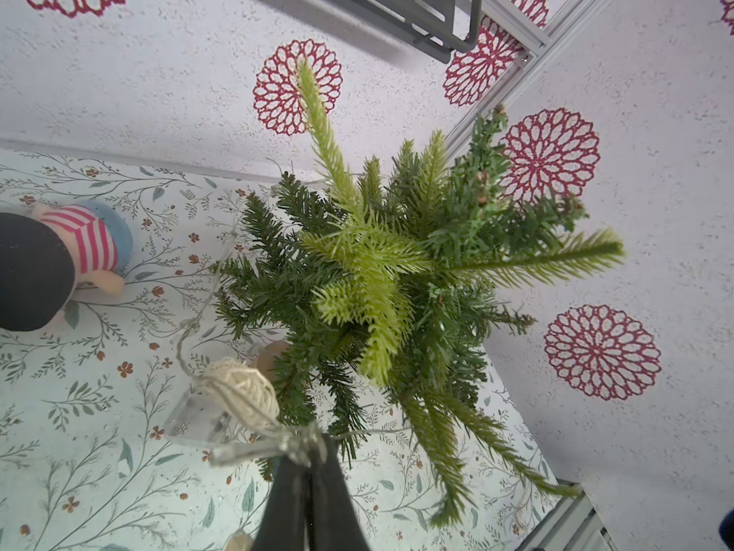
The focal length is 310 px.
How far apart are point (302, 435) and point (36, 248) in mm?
361

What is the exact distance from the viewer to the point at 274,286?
0.890 feet

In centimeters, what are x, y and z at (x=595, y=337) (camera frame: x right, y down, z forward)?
(44.2, 11.4, 70.6)

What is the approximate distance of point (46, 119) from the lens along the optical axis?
0.40m

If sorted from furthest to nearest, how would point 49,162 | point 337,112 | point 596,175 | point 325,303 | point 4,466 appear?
point 596,175
point 337,112
point 49,162
point 4,466
point 325,303

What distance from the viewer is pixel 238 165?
1.991ft

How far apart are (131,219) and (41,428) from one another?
0.897 ft

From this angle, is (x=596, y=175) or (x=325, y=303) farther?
(x=596, y=175)

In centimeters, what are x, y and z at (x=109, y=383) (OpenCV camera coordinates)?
(-29.2, 11.5, 31.2)

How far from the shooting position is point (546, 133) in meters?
0.74

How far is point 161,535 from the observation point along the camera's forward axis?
283 mm

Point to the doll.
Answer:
(10, 268)

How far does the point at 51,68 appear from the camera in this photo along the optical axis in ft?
1.18

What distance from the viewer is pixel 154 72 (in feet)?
1.38

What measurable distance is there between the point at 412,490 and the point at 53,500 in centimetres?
42.8

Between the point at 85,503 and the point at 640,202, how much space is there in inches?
35.42

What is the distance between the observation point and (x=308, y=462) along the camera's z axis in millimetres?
77

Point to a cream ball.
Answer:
[237, 389]

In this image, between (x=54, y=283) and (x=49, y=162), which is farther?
(x=49, y=162)
